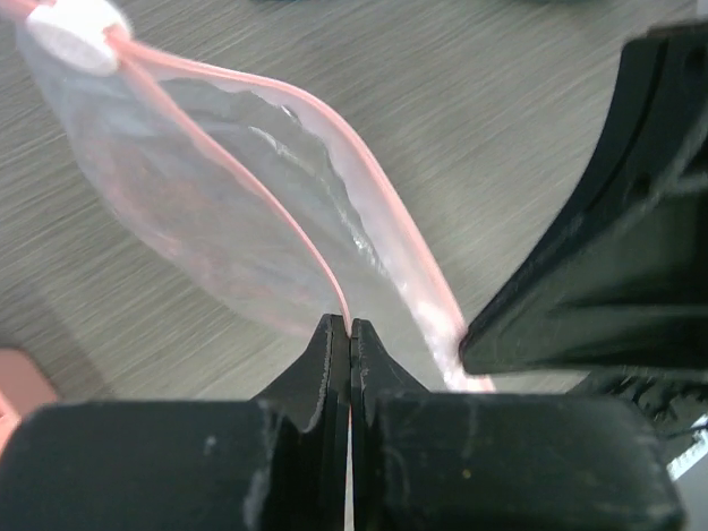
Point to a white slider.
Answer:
(73,34)

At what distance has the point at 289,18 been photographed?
43.5 cm

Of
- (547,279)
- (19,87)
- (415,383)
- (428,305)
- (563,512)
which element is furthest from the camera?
(19,87)

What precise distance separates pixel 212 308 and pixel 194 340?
0.110 feet

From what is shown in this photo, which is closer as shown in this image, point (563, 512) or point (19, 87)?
point (563, 512)

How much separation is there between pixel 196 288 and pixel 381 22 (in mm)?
323

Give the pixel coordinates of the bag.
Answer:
[199,188]

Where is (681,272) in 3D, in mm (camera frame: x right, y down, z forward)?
(103, 2, 137)

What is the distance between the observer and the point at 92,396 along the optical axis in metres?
0.40

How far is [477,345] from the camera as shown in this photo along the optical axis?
0.502 ft

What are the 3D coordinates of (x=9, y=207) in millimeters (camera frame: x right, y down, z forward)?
(-299, -50, 386)

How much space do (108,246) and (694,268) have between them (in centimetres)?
42.2

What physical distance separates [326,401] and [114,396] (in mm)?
395

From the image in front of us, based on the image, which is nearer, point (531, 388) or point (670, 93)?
point (670, 93)

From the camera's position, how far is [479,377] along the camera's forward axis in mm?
162

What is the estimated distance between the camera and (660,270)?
0.14 meters

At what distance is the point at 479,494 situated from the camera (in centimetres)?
3.0

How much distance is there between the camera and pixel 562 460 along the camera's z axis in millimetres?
31

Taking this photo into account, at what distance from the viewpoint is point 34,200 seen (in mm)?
389

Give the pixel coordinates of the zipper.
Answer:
(246,174)
